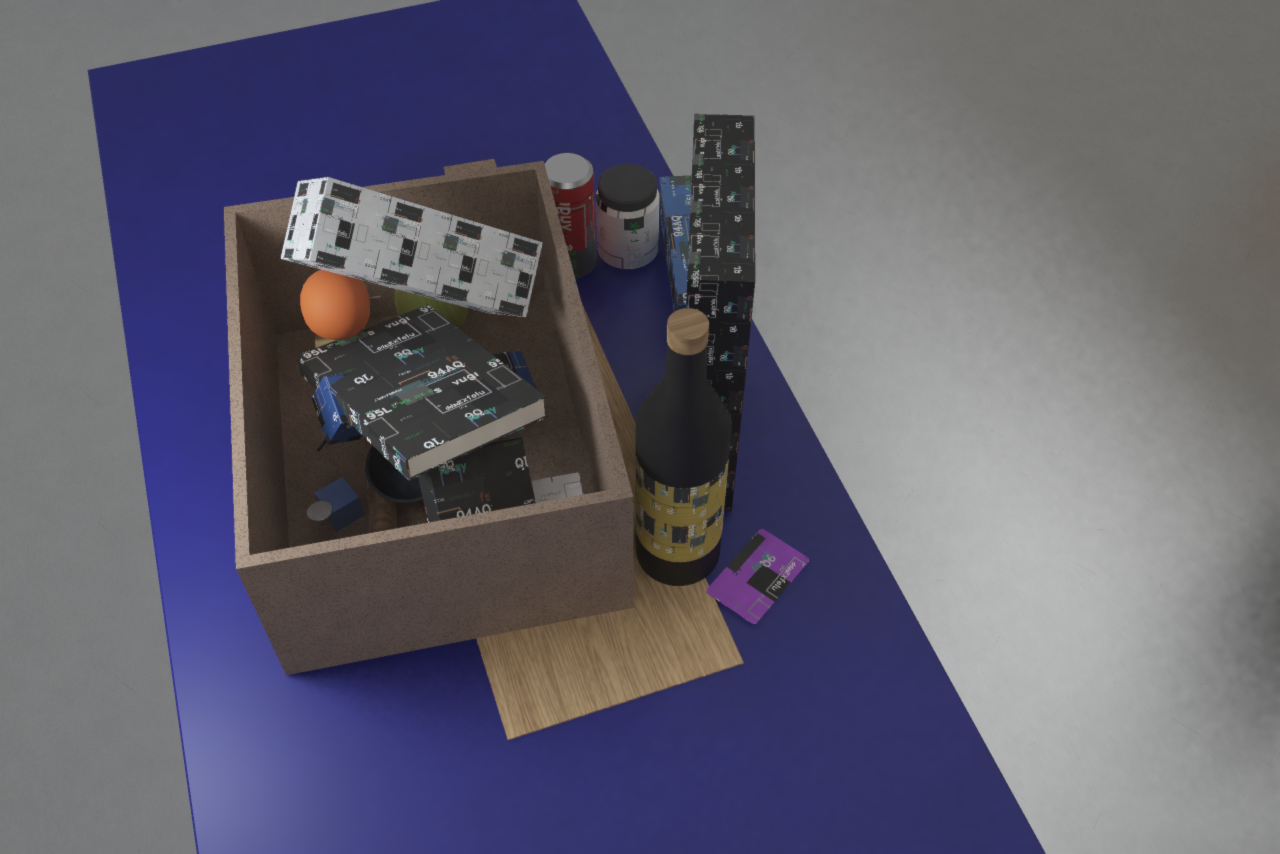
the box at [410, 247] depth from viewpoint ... 1073 mm
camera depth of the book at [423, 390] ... 1084 mm
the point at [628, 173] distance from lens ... 1324 mm
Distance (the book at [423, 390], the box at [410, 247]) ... 120 mm
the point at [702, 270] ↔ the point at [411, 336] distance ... 325 mm
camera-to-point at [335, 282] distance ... 1114 mm
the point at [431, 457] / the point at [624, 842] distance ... 337 mm
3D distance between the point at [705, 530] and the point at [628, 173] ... 435 mm
